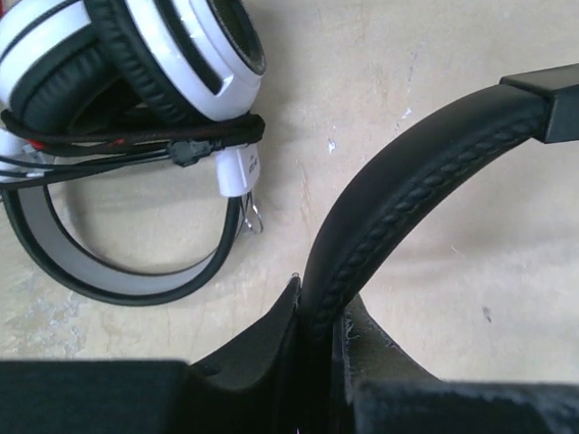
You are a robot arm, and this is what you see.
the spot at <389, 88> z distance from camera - 28 centimetres
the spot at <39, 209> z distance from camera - 31 centimetres
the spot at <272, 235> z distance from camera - 31 centimetres
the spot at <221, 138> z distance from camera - 24 centimetres
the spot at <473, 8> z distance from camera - 26 centimetres
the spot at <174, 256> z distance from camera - 33 centimetres
